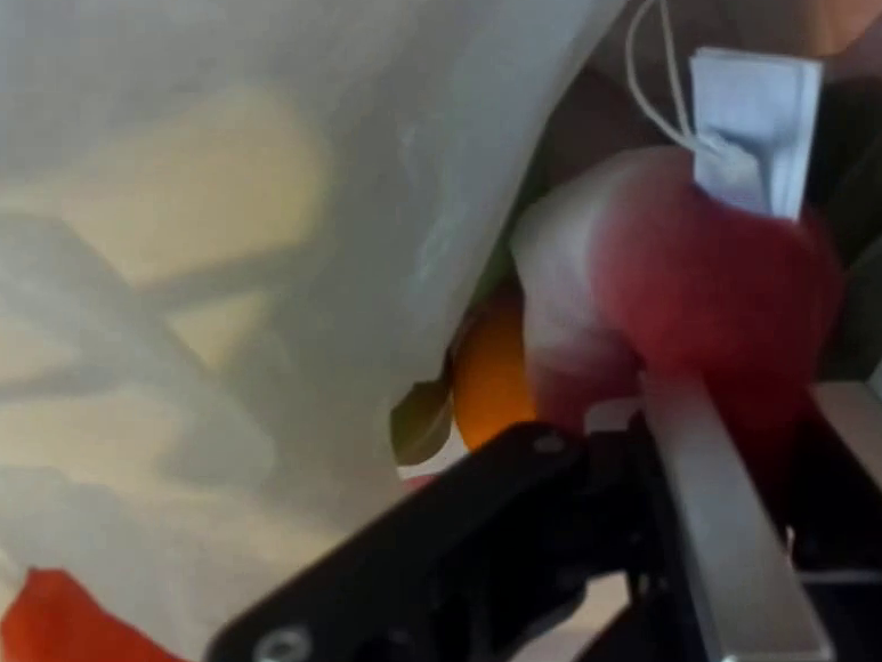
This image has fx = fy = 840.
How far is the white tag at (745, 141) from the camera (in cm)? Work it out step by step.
Physical size ≈ 2.4 cm
Opposite edges: (736, 207), (758, 53)
Apparent size = √((758 − 736)² + (207 − 53)²) = 156 px
Distance = focal length × physical size / apparent size = 840 × 2.4 / 156 = 12.9 cm
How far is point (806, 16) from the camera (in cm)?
20.1
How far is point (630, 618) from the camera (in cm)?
8.9
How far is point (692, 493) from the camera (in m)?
0.099
